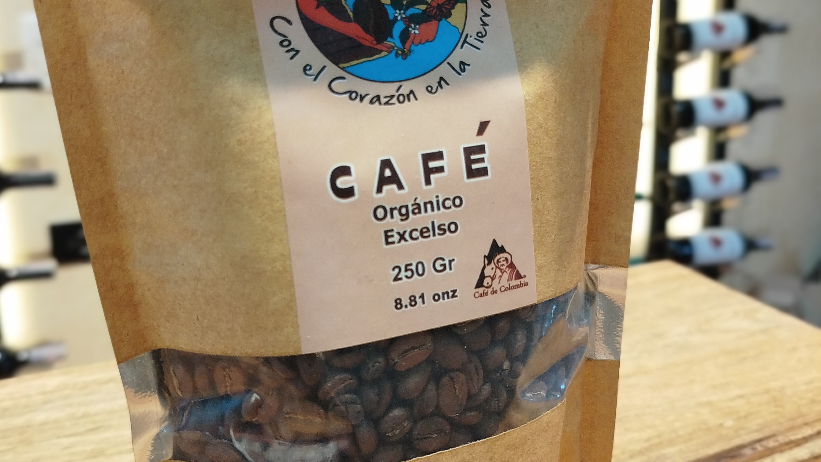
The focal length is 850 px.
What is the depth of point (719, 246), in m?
1.927
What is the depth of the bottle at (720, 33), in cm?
186.0
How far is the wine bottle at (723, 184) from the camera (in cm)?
193.3
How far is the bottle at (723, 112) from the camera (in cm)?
189.7
